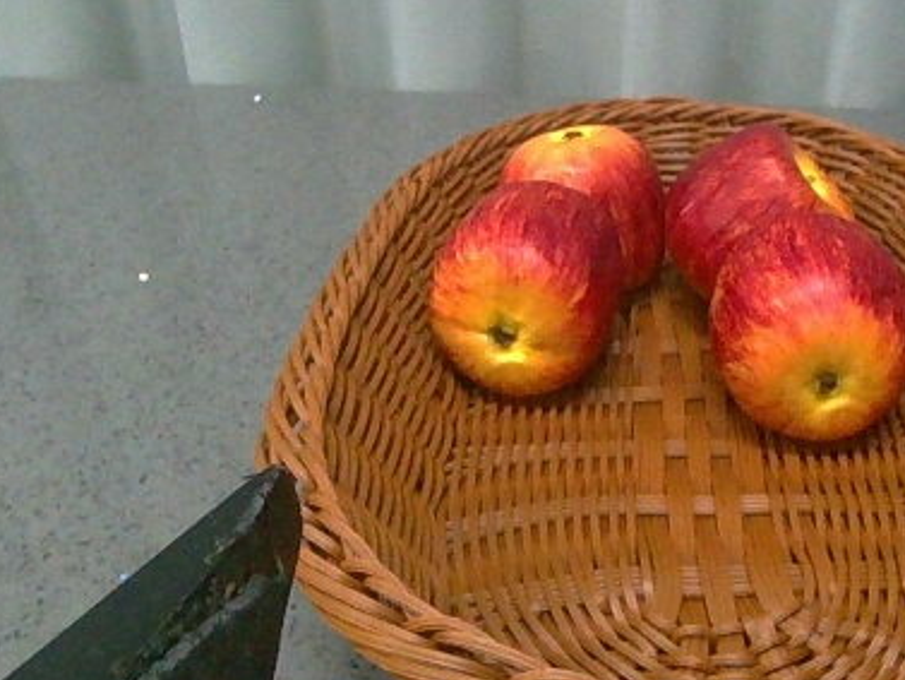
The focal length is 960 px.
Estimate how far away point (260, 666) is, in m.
0.09
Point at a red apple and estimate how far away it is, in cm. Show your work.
Pixel: (596, 159)
Edges: (542, 135), (664, 241)
Span in pixels = √((664 - 542)² + (241 - 135)²) = 162 px
True span ≈ 6.3 cm
Depth = focal length · true span / span in pixels = 960 · 6.3 / 162 = 37.3 cm
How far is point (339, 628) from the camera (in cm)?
18.3
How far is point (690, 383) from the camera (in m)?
0.35
